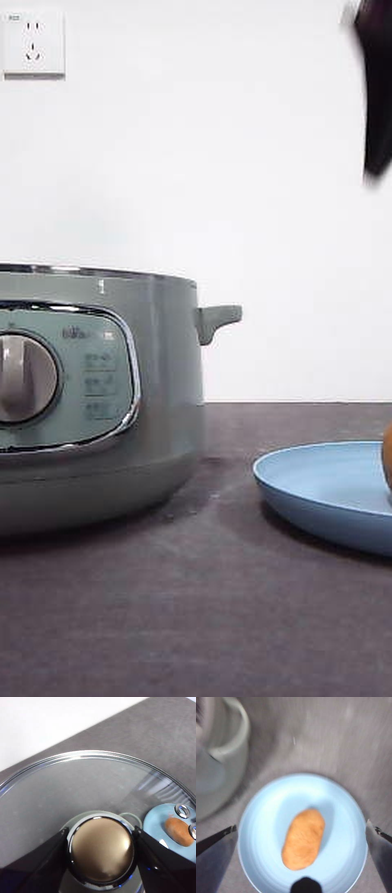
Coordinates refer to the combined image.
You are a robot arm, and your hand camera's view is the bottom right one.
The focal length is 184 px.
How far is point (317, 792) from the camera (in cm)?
31.4
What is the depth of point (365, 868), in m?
0.297
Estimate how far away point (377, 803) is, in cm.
31.6
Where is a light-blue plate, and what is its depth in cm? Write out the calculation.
Position in the image: (263, 823)
Edge pixels: (302, 773), (302, 876)
Size in the image = 876 - 773 = 103 px
Real size ≈ 16.6 cm
Depth = focal length * real size / size in the image = 184 * 16.6 / 103 = 29.7 cm
